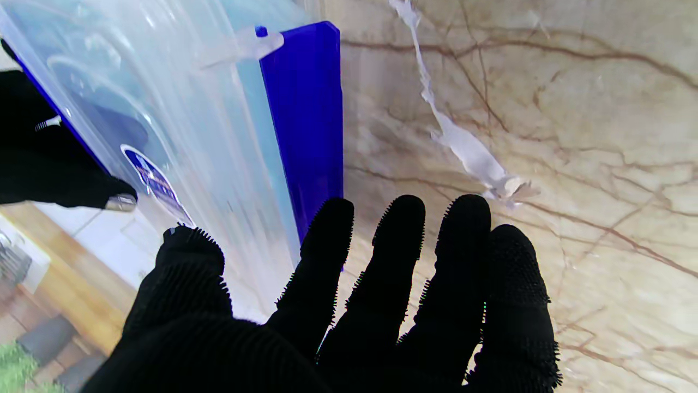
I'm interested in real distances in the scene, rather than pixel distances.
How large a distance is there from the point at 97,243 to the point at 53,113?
362mm

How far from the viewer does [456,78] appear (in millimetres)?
109

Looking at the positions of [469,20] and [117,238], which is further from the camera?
[117,238]

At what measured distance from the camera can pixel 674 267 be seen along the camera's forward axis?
0.108 metres

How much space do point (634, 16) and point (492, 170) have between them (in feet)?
0.201

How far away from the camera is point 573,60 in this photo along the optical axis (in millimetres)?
87

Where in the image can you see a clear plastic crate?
[179, 120]

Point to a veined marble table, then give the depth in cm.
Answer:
(573, 137), 10.0 cm

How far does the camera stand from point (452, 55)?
0.104m

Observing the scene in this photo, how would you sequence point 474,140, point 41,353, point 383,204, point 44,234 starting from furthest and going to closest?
point 44,234
point 41,353
point 383,204
point 474,140

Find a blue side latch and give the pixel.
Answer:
[305,120]

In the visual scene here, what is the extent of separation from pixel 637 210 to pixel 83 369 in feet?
1.787

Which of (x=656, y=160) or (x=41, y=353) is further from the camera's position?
(x=41, y=353)

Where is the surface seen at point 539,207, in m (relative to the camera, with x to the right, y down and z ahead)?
(0.082, 0.000, 0.123)

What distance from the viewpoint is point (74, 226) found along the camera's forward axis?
47.5cm

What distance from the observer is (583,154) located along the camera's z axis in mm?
101

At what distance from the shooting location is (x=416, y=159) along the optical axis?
143 millimetres

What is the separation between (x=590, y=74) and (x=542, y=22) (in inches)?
0.83

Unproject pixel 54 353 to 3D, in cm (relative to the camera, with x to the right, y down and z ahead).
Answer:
(-36.9, 18.8, 37.6)

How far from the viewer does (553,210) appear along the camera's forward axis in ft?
0.397
